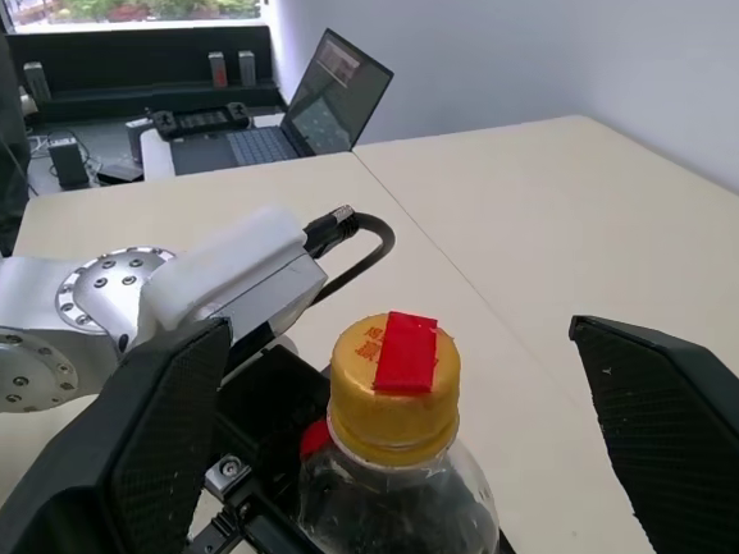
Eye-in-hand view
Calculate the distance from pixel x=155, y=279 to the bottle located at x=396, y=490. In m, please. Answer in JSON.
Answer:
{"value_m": 0.075}
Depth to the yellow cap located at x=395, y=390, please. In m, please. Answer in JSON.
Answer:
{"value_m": 0.096}
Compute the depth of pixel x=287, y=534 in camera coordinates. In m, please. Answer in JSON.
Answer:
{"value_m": 0.139}
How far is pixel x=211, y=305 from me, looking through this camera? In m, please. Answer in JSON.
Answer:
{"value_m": 0.116}
